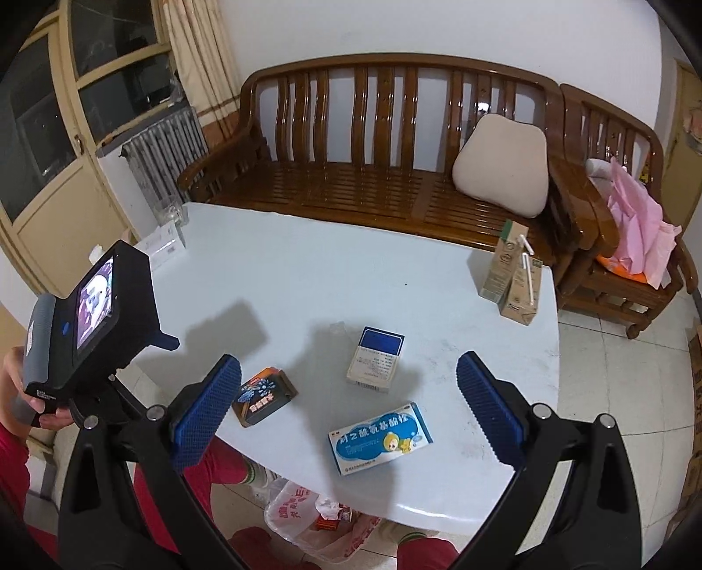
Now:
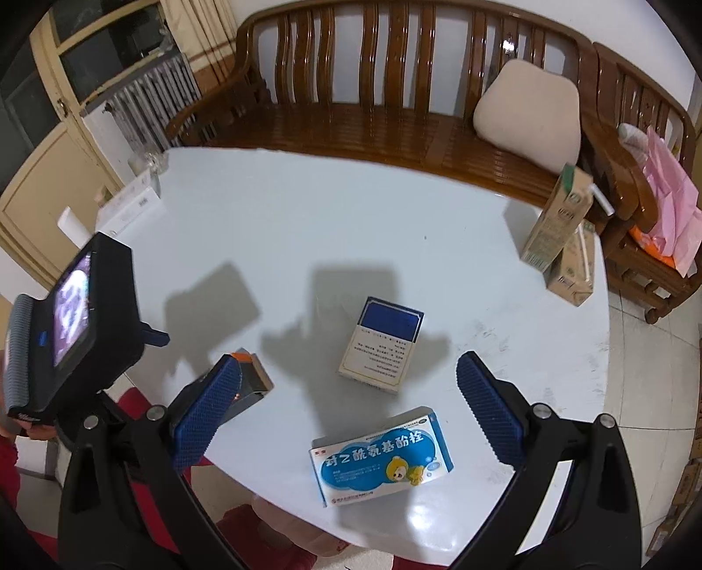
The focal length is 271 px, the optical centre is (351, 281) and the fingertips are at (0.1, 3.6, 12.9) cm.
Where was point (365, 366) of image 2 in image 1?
[365, 373]
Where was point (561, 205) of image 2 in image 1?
[502, 251]
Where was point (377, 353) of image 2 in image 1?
[372, 364]
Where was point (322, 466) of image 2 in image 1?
[337, 443]
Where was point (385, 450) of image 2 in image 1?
[382, 428]
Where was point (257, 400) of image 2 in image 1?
[286, 402]
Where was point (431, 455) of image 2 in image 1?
[414, 431]
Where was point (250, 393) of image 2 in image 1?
[281, 396]
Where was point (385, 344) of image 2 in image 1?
[378, 358]
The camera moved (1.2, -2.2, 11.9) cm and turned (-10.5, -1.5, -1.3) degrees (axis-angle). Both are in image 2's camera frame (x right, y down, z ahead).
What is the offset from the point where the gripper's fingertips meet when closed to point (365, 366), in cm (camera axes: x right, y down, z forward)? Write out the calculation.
Same point in image 1: (365, 373)
Lens distortion: small
With the camera's turn undone = (365, 373) rotated by (10.5, 1.5, 1.3) degrees = (370, 321)
Parallax in y = 321 − 366 = -45 px
Pixels from centre = 321 − 281 = 40 px
Depth = (focal length × move down − pixels from centre × move ahead) ÷ parallax = (271 × (-2.2) − 40 × 11.9) ÷ (-45) = (-596.2 − 476) ÷ (-45) = -1072.2 ÷ (-45) = 23.8 cm
Right of the camera ≈ 1.3 cm
Down from the camera ≈ 7.8 cm
Offset = (right, down, depth) − fingertips = (1.3, 7.8, 23.8) − (0.1, 3.6, 12.9) = (1.2, 4.2, 10.9) cm
Would the fingertips close on that exact spot? no
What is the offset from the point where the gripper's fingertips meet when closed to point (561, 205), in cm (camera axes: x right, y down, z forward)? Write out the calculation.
Same point in image 1: (502, 251)
Lens distortion: too large to triangulate
Depth ≈ 20.3 cm
Right of the camera ≈ 21.2 cm
Down from the camera ≈ -7.7 cm
Offset = (right, down, depth) − fingertips = (21.2, -7.7, 20.3) − (0.1, 3.6, 12.9) = (21.1, -11.3, 7.4) cm
Would the fingertips close on that exact spot? no
